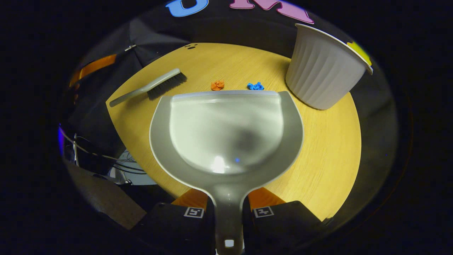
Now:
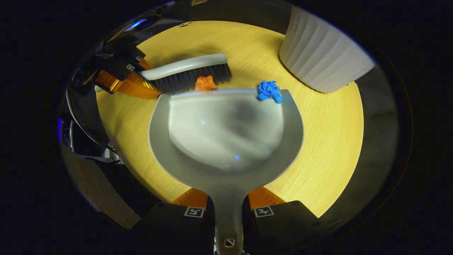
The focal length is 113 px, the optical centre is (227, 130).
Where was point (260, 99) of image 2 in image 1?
moved
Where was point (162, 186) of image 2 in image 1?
hidden
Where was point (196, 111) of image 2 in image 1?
moved
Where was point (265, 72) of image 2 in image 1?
hidden
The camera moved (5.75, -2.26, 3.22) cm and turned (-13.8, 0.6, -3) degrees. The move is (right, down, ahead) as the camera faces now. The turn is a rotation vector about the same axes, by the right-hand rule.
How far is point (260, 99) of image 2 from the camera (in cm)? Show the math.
Same point in image 1: it moved, so can't triangulate
Depth ≈ 18.0 cm
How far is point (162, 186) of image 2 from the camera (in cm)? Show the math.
Same point in image 1: hidden, so can't triangulate
Depth ≈ 17.7 cm
